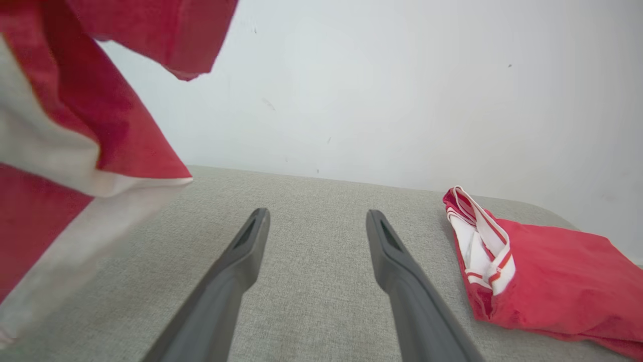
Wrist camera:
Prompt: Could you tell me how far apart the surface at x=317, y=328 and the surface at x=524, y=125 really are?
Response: 24.4in or so.

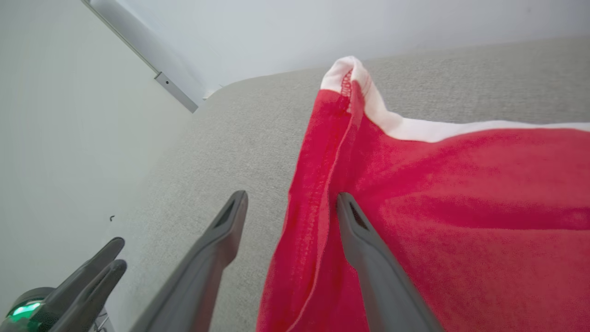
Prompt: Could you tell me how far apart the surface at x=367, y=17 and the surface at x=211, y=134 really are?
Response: 13.4in or so.

